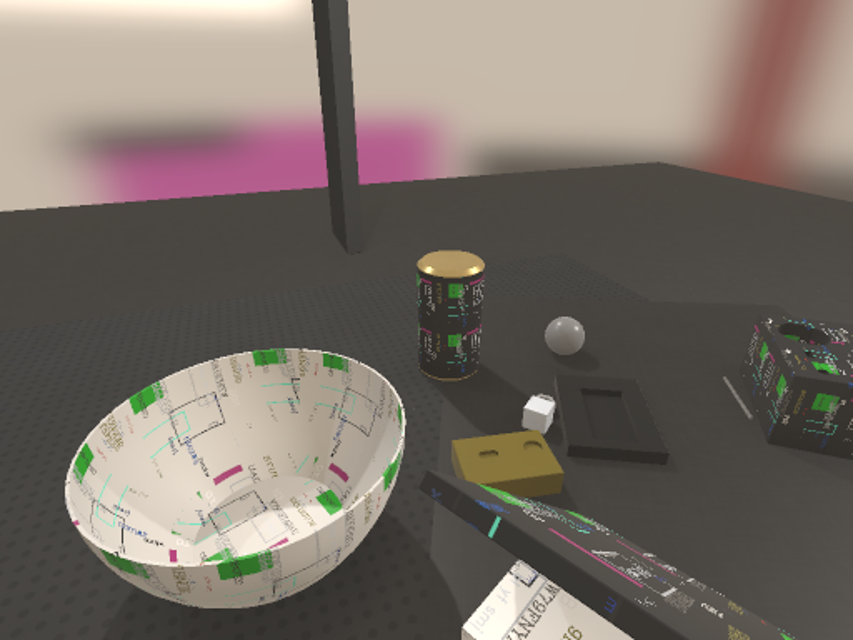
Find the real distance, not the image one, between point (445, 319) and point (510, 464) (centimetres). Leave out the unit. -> 15.6
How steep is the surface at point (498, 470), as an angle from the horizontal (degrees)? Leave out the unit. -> 0
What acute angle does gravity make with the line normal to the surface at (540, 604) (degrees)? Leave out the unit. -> 0
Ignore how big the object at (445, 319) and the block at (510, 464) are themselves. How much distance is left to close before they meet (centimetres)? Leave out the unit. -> 10.8
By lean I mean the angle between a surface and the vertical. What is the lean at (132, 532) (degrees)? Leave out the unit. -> 30
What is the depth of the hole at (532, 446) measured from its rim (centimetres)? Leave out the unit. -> 0.4
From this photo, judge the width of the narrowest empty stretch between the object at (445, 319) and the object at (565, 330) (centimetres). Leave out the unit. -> 8.0
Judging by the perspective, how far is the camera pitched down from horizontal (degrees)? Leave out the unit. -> 27
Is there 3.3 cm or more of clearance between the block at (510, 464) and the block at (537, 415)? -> No
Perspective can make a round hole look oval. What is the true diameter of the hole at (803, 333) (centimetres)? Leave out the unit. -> 4.2
